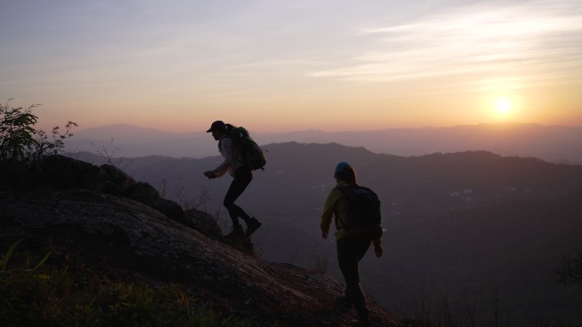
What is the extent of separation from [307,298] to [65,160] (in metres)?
5.00

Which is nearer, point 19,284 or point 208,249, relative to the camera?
point 19,284

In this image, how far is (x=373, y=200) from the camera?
6.05 m

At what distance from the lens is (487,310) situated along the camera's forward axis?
78812 millimetres

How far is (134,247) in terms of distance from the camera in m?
5.78

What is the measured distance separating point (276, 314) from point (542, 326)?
16.9ft

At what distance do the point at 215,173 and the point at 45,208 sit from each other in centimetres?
288

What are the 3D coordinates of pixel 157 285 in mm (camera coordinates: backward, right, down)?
(-4910, -1505, 1385)

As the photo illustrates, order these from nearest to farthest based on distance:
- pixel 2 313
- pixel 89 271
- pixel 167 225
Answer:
pixel 2 313
pixel 89 271
pixel 167 225

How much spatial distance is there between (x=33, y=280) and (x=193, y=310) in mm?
1466

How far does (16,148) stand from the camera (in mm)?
7098

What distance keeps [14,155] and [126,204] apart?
6.78 ft

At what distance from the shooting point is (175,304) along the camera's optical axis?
4332 mm

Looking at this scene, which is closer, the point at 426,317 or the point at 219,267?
the point at 219,267

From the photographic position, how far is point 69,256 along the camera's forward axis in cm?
496

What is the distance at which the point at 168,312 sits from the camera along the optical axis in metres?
4.12

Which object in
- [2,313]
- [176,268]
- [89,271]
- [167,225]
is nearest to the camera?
[2,313]

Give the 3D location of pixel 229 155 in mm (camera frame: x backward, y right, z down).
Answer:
(-7980, -1133, -141)

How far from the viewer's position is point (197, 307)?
4.51 m

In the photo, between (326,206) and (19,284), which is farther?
(326,206)

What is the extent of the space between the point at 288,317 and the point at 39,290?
9.09 feet

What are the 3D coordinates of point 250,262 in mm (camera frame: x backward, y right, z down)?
(-7418, -690, 1700)

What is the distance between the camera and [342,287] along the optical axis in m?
8.84
